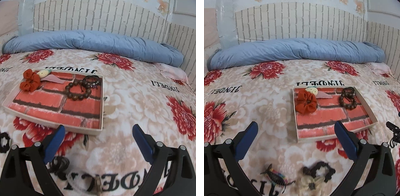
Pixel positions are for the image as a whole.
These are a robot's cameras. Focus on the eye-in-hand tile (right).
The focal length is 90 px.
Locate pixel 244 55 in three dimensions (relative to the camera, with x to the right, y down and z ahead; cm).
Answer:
(-46.7, -34.7, 60.2)

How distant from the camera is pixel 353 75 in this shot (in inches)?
23.57

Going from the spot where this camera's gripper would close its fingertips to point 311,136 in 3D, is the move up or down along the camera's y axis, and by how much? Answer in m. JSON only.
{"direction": "down", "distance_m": 0.088}

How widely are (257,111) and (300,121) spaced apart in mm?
169

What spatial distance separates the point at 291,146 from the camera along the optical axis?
24.7cm

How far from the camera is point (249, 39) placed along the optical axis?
2.733ft

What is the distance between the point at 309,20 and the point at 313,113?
1.086 m

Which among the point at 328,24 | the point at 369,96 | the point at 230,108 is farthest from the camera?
the point at 328,24

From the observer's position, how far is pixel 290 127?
0.297 metres

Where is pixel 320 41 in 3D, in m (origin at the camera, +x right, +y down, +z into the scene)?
(0.188, -0.555, 0.787)

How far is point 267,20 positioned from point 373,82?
48.02 inches

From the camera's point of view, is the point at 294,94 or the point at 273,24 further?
the point at 273,24

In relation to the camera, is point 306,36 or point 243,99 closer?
point 243,99

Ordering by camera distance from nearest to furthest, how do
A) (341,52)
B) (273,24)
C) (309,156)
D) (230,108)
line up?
(309,156), (230,108), (341,52), (273,24)

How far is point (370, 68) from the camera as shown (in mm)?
752

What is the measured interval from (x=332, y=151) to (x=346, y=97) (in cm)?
27.2

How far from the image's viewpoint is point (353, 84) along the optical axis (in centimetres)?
50.7

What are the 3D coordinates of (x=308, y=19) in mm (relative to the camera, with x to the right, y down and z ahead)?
(92, -920, 810)

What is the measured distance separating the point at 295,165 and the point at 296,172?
0.021m

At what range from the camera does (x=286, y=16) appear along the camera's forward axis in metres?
0.750

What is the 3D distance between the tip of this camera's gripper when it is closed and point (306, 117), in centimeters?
20.0

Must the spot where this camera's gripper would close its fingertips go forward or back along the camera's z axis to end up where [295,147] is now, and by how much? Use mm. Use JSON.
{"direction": "forward", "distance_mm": 116}

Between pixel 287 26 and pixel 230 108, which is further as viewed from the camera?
pixel 287 26

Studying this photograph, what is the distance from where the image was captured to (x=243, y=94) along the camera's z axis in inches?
15.36

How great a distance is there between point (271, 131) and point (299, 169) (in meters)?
0.146

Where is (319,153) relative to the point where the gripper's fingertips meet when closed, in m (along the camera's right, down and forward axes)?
(0.063, 0.131, 0.104)

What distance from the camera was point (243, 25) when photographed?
0.681 metres
